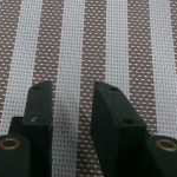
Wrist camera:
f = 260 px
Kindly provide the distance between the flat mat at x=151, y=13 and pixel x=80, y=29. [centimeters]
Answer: 4.4 cm.
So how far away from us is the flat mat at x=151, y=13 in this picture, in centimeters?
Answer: 15.8 cm.
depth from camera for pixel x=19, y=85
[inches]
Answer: 5.0 in.
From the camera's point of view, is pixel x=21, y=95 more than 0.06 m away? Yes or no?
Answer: Yes.
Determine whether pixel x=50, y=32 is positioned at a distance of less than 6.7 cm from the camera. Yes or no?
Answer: No.
